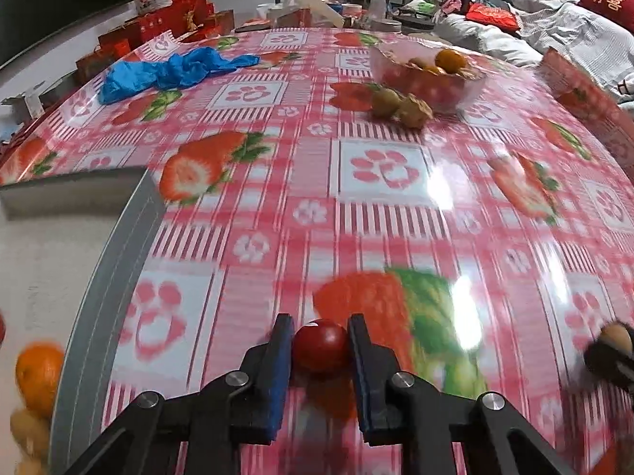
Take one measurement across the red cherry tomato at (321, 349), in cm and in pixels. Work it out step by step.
Real size ~ 2.2 cm
Opposite edges: (321, 318), (321, 374)
Size in the image = 374 - 318 = 56 px
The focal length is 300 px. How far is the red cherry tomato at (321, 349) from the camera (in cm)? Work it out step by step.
Distance = focal length * real size / size in the image = 300 * 2.2 / 56 = 11.8 cm
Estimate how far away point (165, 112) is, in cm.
26.0
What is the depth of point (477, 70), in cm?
24.9
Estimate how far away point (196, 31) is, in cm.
174.1
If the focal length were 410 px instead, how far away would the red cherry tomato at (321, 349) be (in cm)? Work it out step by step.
Distance = focal length * real size / size in the image = 410 * 2.2 / 56 = 16.1 cm
